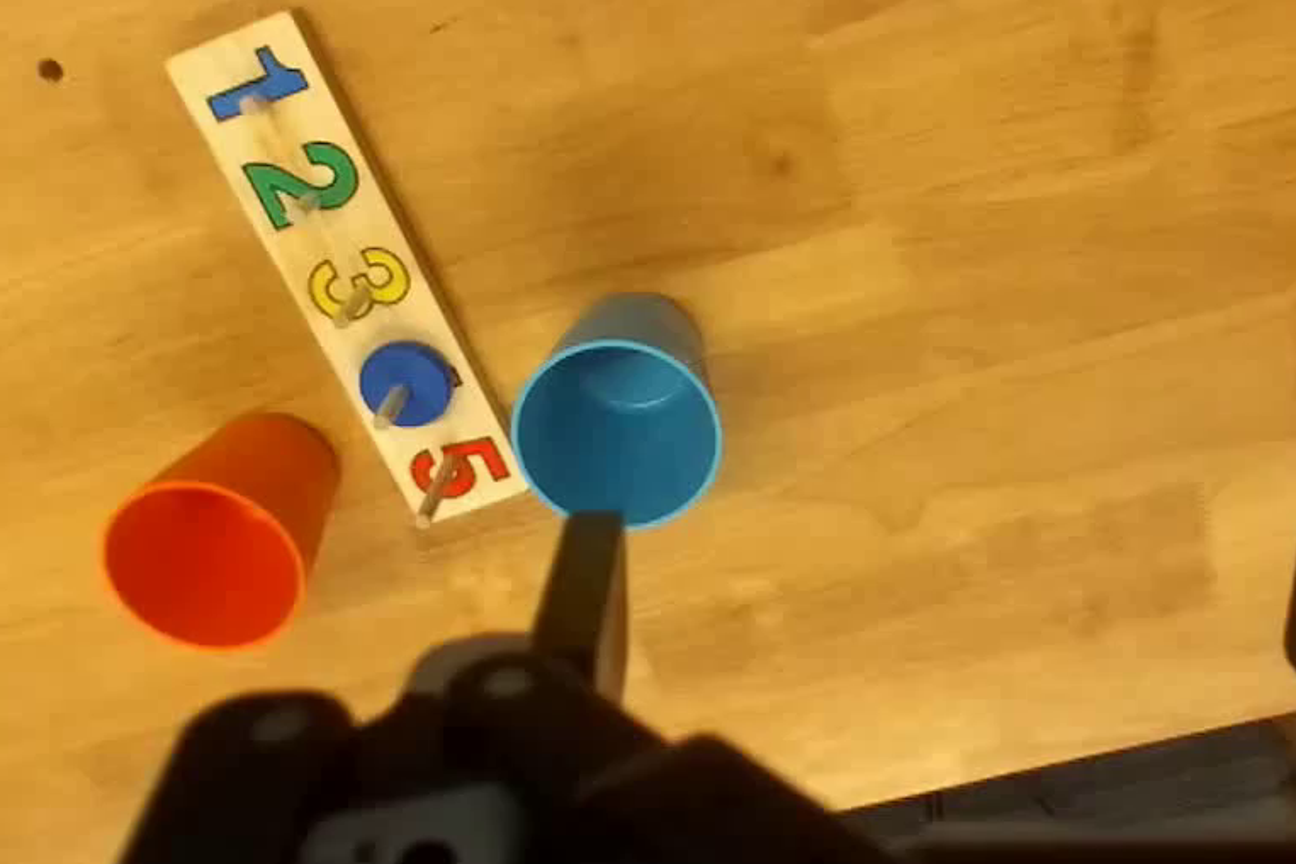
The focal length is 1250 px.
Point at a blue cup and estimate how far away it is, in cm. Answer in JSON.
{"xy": [617, 416], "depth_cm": 53.6}
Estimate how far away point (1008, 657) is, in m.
0.60
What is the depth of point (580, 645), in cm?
12.4
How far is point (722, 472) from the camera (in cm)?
55.8
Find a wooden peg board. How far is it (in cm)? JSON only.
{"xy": [247, 80], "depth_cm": 46.9}
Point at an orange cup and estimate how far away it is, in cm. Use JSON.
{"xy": [209, 544], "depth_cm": 53.2}
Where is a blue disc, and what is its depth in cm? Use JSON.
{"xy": [406, 365], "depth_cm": 51.1}
